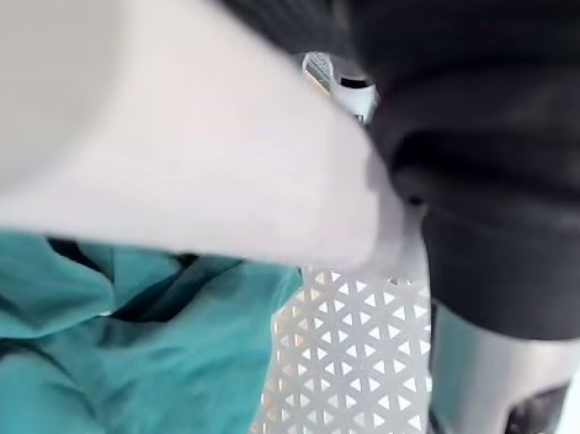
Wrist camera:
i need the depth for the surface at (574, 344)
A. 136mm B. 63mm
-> B. 63mm
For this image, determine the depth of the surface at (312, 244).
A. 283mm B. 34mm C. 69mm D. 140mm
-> C. 69mm
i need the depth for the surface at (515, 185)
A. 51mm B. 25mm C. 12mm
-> A. 51mm
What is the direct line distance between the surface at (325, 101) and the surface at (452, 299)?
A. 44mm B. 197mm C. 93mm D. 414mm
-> A. 44mm
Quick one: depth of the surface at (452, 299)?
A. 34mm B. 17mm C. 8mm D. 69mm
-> D. 69mm
